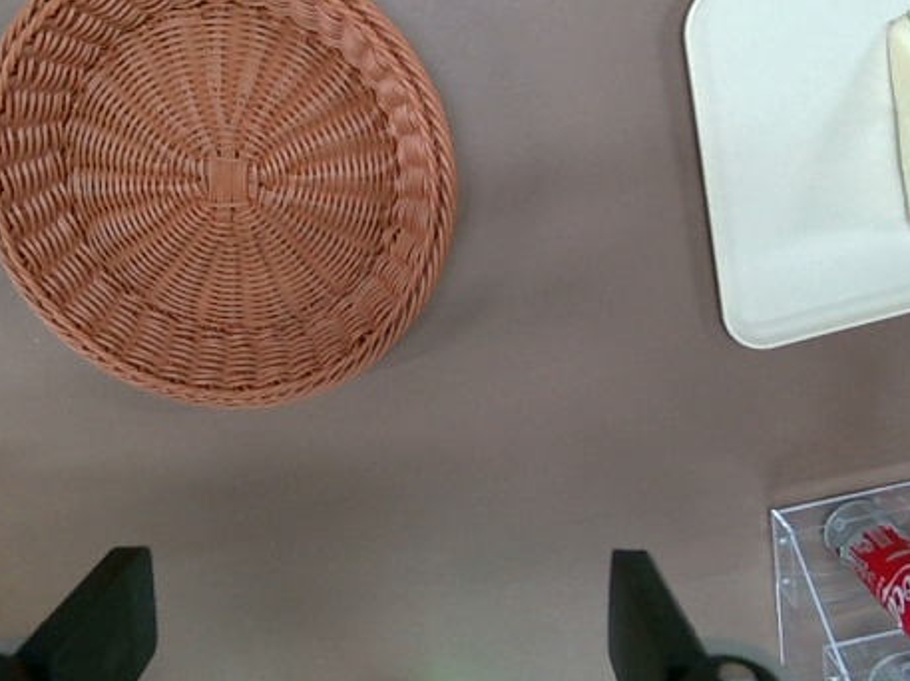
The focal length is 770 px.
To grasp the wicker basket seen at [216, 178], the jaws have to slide left.
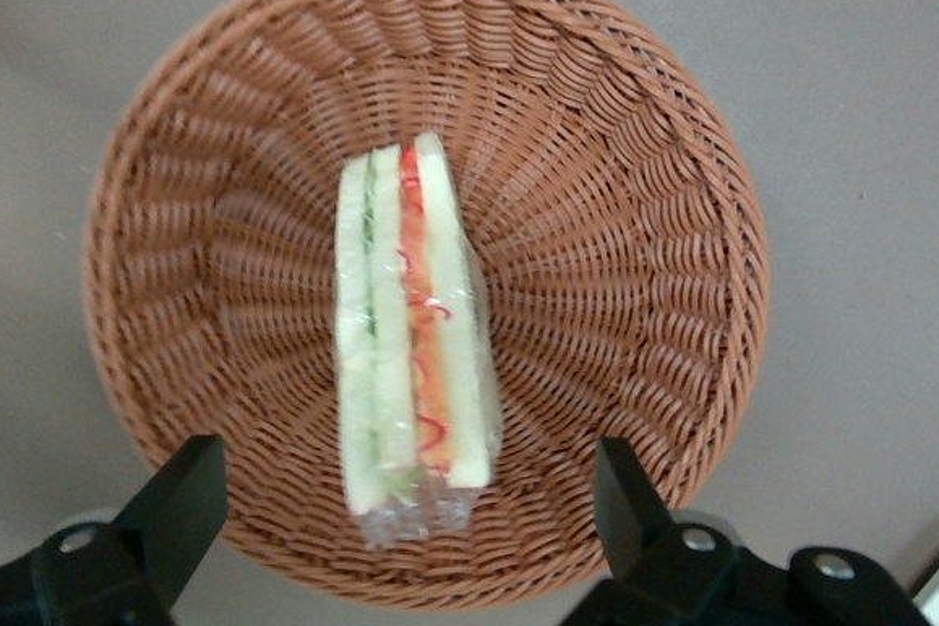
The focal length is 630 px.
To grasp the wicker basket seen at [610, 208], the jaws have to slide right.
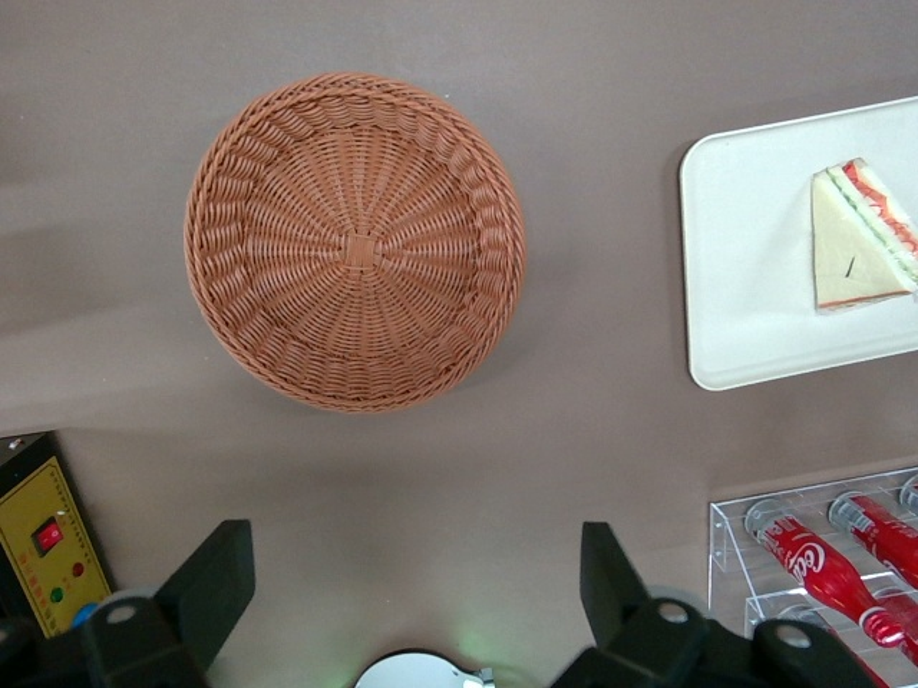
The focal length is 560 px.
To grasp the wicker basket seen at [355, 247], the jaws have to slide left.
